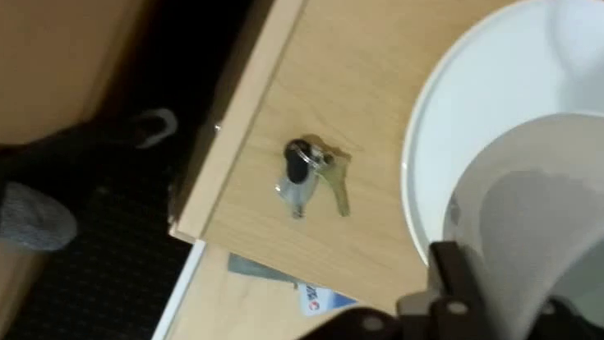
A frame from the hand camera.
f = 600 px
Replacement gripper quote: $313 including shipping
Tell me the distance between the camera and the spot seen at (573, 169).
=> ~0.135 m
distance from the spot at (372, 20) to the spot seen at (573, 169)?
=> ~0.326 m
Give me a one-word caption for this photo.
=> Keys
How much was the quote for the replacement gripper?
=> The quote was $313 including shipping.
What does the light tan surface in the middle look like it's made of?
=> It looks like wood or a wood-effect laminate.
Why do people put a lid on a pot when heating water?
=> A lid traps heat and steam, so the water boils sooner.
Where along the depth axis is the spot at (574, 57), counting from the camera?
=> ~0.467 m
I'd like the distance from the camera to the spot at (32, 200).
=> ~0.407 m
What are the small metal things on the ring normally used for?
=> opening locks
